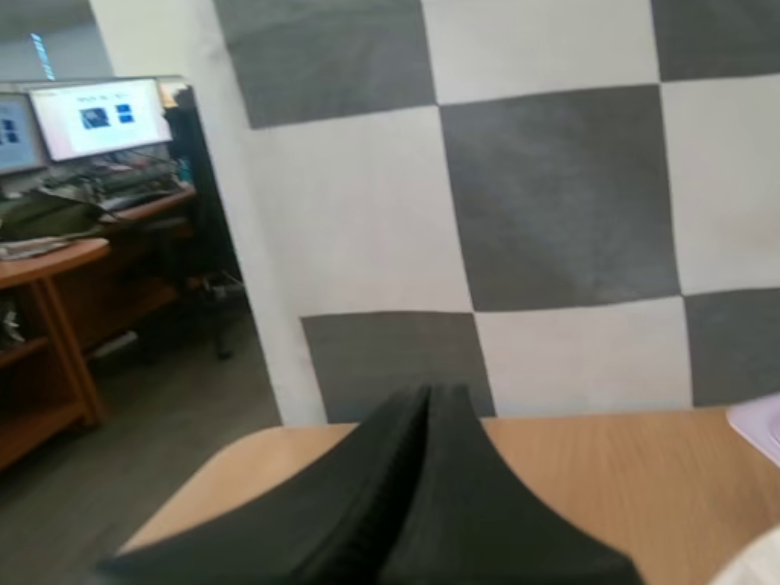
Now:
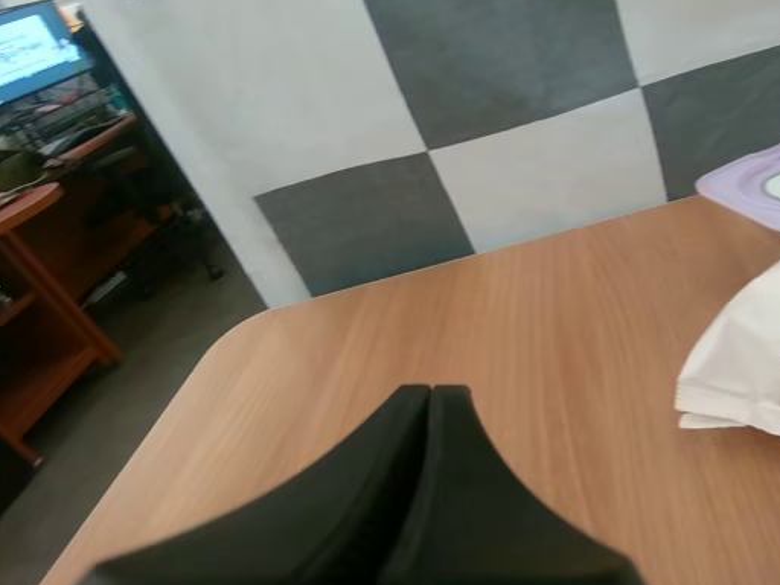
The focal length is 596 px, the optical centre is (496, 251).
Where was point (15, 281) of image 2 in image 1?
[34, 323]
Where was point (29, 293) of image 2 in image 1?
[43, 337]
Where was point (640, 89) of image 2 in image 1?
[682, 297]
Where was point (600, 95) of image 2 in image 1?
[645, 296]
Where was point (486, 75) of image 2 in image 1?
[543, 257]
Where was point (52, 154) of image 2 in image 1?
[109, 210]
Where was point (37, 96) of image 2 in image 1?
[114, 156]
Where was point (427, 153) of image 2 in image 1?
[473, 314]
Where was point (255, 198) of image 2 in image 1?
[301, 318]
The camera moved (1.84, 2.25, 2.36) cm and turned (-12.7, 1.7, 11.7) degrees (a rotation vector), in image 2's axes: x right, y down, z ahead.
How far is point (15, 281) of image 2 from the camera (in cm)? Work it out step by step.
Match in image 1: (34, 323)
Lens distortion: small
Without the rotation = (34, 323) rotated by (12.7, -1.7, -11.7) degrees = (26, 286)
Disparity in x = 26 - 15 = 11 px
Pixels from centre = 26 - 496 = -470 px
Depth = (focal length * move right - pixels from centre * move ahead) / disparity = (596 * 1.84 - (-470) * 2.36) / 11 = (1096.64 - (-1109.2)) / 11 = 2205.84 / 11 = 200.5 cm
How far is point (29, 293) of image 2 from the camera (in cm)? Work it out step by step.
Match in image 1: (43, 337)
Lens distortion: too large to triangulate
Estimated depth: about 201.2 cm
